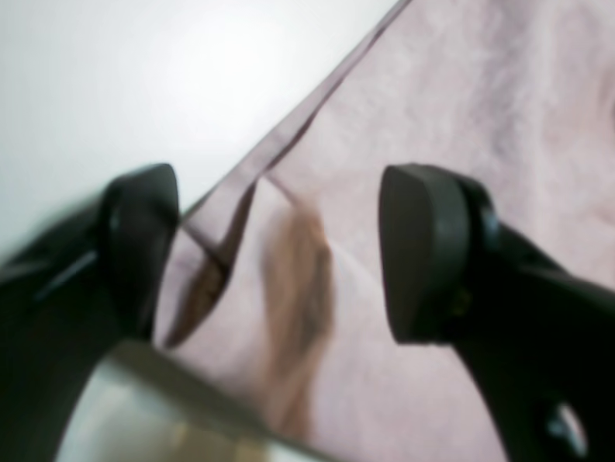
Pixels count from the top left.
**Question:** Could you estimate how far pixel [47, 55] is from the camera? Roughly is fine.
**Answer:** That's 10 centimeters.

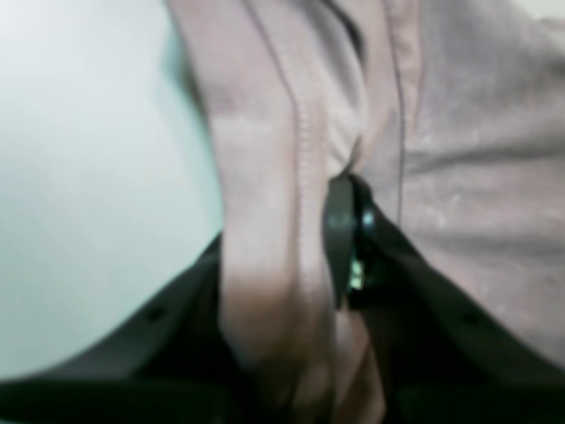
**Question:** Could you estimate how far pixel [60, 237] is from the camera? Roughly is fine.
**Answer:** That's 9 centimeters.

